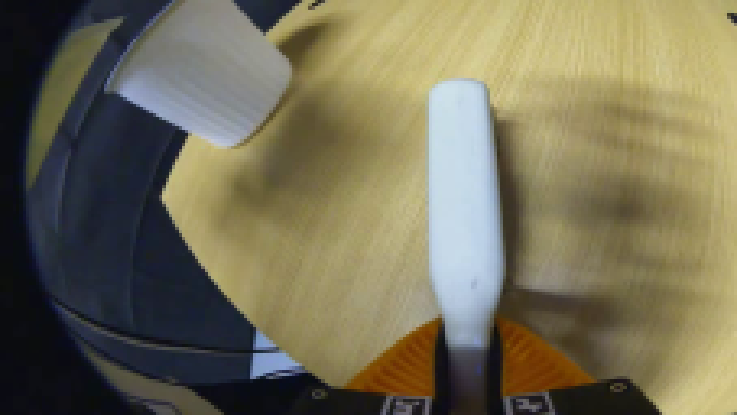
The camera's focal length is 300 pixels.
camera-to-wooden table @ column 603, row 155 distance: 4.9 inches
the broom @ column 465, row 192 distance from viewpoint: 4.3 inches
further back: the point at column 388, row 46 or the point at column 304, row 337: the point at column 388, row 46
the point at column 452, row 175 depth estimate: 4.4 inches
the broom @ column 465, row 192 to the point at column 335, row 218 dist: 4.9 inches
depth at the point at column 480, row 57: 7.4 inches
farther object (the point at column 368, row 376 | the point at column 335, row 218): the point at column 335, row 218
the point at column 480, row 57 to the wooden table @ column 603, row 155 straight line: 5.1 inches
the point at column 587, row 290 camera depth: 4.5 inches
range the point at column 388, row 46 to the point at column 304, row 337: 11.6 inches
